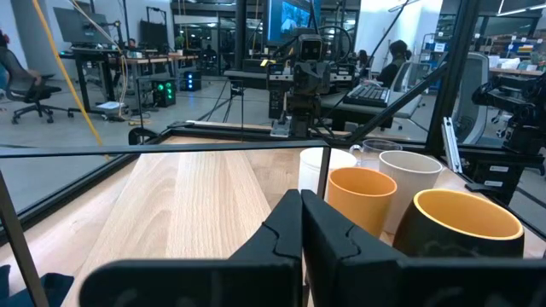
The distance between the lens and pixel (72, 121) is 4039 mm.
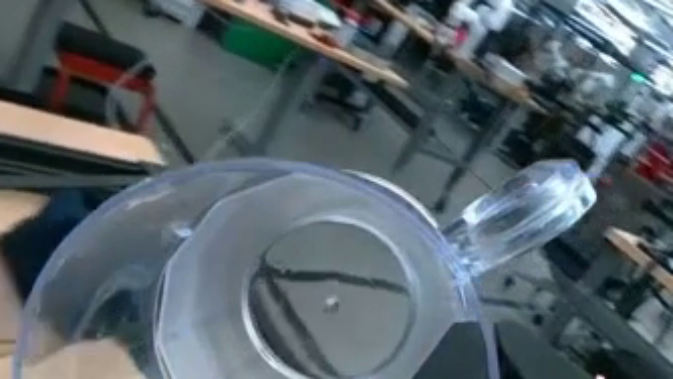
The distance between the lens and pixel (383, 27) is 4239 mm.
